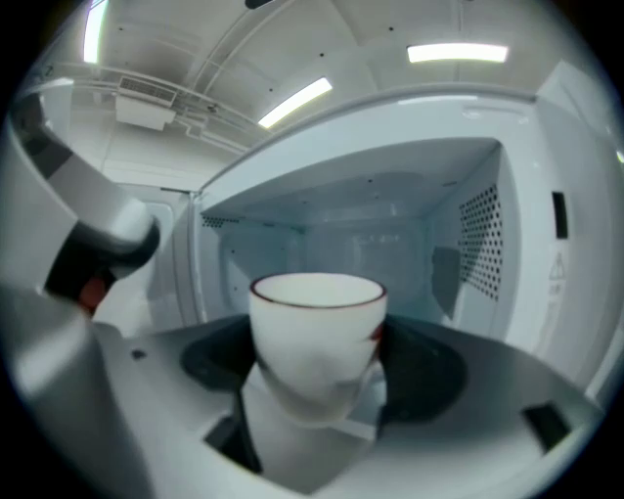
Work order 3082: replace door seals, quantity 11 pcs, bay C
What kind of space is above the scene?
It is an indoor room with a pale ceiling and bright light strips.
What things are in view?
A white cup with a dark rim, an open microwave, gripper jaws, part of a robot arm and ceiling lights are in view.
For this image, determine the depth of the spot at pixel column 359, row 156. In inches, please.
2.7 in
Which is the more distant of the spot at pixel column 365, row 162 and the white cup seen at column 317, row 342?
the spot at pixel column 365, row 162
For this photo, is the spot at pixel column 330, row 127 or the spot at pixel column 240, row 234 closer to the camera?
the spot at pixel column 330, row 127
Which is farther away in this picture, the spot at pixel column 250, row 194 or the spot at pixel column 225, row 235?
the spot at pixel column 225, row 235
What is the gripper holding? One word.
Cup
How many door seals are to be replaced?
11 pcs
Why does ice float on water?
Ice floats because it is less dense than liquid water.
